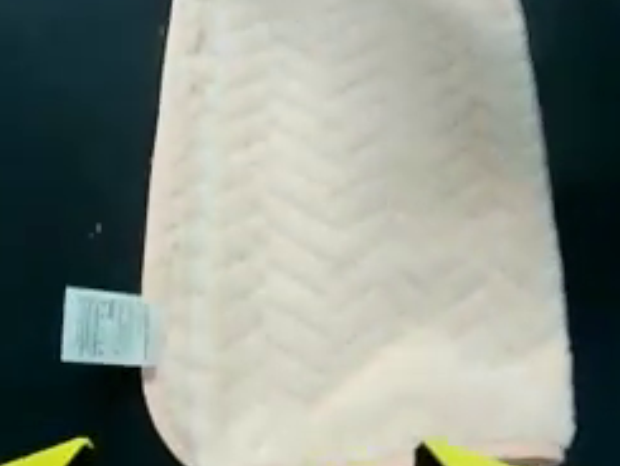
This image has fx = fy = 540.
Input: I need the width of the label. Measure in inches. Just the number.
Output: 1.5
Input: Give me the depth of the towel. Measure in inches. Just the number.
Output: 9.6
